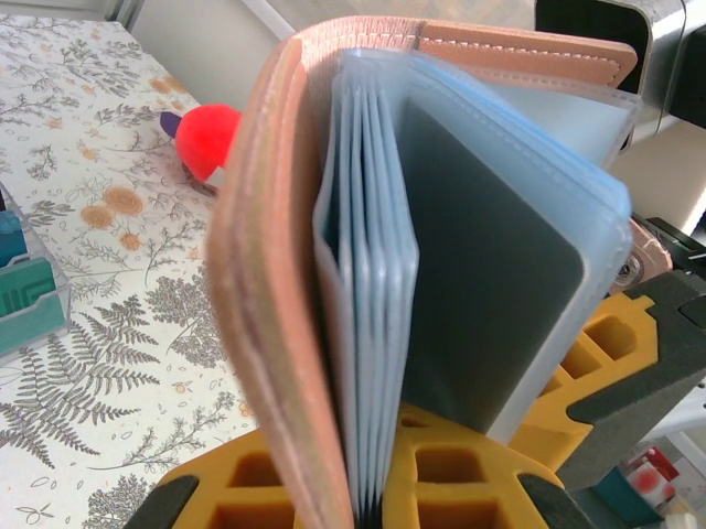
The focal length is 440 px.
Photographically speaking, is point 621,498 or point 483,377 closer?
point 483,377

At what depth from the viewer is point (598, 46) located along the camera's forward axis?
0.353ft

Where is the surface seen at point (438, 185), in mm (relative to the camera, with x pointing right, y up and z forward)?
(15, 13, 73)

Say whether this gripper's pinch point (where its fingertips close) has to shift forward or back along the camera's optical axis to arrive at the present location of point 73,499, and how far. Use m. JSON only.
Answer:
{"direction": "forward", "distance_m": 0.195}

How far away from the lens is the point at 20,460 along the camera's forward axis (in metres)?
0.283

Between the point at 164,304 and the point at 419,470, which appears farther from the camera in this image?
the point at 164,304

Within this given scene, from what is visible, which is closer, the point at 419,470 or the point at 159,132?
the point at 419,470

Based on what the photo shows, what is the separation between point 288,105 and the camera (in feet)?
0.205

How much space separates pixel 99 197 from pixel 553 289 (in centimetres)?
48.6

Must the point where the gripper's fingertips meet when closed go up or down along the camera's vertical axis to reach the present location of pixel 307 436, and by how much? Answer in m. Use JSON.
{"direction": "up", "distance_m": 0.016}

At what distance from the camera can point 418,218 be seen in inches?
3.06

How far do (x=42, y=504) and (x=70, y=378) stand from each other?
0.285 ft

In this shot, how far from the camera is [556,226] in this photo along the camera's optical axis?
0.060m

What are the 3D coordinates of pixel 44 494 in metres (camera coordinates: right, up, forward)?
(-0.198, -0.150, 0.281)

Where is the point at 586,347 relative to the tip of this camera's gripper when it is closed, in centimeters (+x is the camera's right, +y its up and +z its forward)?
(5.7, 1.4, 1.3)

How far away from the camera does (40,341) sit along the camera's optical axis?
331 millimetres

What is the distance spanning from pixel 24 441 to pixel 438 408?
0.324 m

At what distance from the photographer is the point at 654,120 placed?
0.118 m

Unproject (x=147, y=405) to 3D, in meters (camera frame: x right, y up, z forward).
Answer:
(-0.166, -0.116, 0.356)

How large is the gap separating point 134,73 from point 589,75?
661 mm

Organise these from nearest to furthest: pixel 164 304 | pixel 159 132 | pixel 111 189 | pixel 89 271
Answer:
pixel 89 271
pixel 164 304
pixel 111 189
pixel 159 132

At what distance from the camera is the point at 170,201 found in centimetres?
51.2

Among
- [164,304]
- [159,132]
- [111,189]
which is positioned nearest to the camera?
[164,304]

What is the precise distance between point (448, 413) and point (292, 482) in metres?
0.045

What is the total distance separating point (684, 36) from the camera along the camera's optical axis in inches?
4.29

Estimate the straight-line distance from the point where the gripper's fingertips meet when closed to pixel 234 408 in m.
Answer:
0.346

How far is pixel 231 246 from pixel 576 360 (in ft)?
0.318
